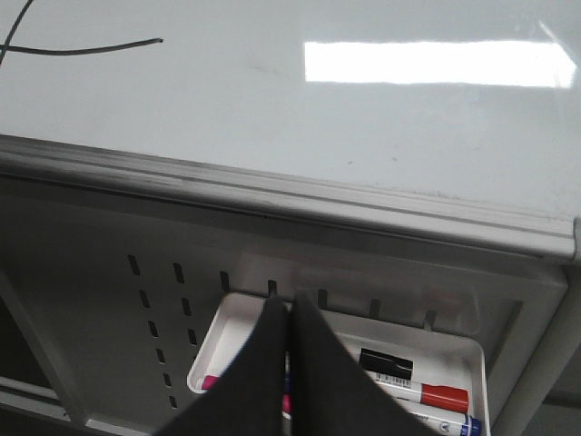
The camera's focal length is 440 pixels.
With respect to the gripper, is the marker seen at (x=445, y=397) located on the left or on the right? Tell me briefly.
From what I can see, right.

If the gripper moves 7cm in the direction it points, is it still short of the marker seen at (x=445, y=397), or not? (yes/no)
yes

From what the wrist cam shows, up or down to be dead-on the marker seen at (x=445, y=397)? Answer in a sentence.
Nudge it down.

